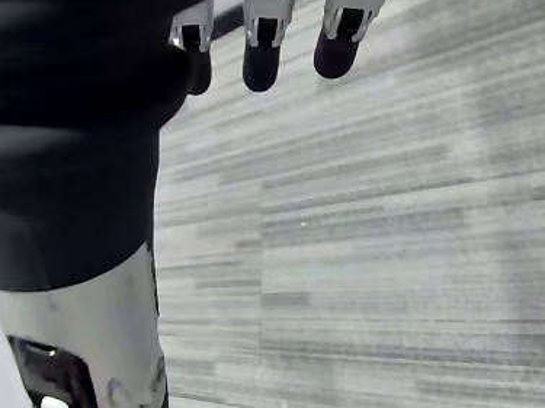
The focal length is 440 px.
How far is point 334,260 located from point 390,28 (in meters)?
0.406

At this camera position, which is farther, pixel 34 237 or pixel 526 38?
pixel 526 38

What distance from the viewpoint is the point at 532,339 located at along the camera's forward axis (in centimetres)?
61.4

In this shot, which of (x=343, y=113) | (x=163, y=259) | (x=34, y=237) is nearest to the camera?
(x=34, y=237)

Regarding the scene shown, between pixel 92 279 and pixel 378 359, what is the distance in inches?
27.37

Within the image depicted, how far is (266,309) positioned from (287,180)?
0.239 meters

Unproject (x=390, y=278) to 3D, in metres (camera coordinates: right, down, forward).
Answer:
(0.173, 0.109, 0.712)

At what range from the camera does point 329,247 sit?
0.771 m

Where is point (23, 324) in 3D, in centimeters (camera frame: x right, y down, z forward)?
(-3.8, 1.9, 6.3)

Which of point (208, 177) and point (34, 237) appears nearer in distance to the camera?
point (34, 237)

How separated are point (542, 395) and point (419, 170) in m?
0.318

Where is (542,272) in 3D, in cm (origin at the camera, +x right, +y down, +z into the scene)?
(33.2, 8.3, 62.1)

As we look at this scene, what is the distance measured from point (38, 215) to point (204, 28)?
0.105 meters

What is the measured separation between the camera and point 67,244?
0.060 metres

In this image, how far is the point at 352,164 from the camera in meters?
0.775

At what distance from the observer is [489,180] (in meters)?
0.662

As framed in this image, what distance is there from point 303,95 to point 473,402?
546mm

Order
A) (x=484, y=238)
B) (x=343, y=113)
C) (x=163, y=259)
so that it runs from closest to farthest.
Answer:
(x=484, y=238) → (x=343, y=113) → (x=163, y=259)

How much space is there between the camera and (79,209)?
0.058m

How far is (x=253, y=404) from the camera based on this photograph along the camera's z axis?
79.3 cm

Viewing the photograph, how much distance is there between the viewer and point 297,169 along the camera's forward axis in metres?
0.831

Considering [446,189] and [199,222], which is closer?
[446,189]

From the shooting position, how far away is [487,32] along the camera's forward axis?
0.696 m
